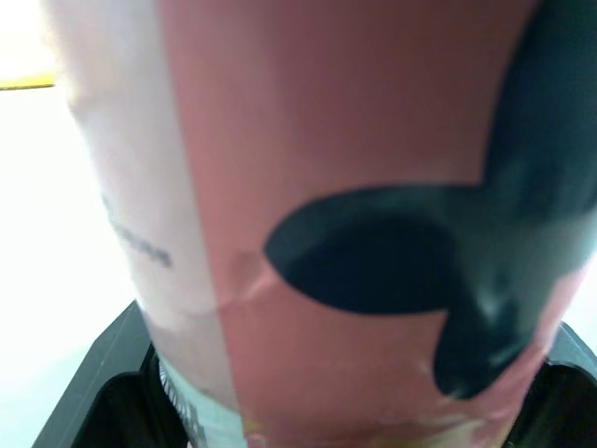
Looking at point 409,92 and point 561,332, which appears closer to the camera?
point 409,92

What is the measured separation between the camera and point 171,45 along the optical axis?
39 mm

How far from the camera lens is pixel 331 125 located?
0.131ft

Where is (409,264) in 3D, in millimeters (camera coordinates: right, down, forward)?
(14, 5, 47)

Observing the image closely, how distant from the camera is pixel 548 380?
60mm

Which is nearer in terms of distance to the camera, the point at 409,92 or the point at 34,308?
the point at 409,92

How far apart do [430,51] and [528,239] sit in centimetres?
2.8

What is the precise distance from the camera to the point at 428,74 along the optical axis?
0.038m

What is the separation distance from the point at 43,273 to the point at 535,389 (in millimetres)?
148

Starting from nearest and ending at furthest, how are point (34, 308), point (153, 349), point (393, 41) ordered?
point (393, 41) < point (153, 349) < point (34, 308)

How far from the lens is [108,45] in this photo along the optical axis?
4.1 cm

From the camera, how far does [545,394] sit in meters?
0.062

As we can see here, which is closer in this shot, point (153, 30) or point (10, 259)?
point (153, 30)

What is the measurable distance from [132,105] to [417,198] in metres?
0.035

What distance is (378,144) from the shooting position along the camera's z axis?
4.1cm

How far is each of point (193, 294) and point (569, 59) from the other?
0.054 m

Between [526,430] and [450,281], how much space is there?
41 millimetres

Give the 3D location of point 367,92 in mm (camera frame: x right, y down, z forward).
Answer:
(7, -14, 38)

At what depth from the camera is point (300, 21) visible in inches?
1.41

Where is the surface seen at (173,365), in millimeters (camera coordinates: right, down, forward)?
(-21, 24, 61)

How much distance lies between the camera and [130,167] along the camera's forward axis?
1.84 inches

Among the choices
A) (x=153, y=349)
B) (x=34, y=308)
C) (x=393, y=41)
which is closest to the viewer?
(x=393, y=41)

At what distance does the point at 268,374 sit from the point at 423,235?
3.1 cm
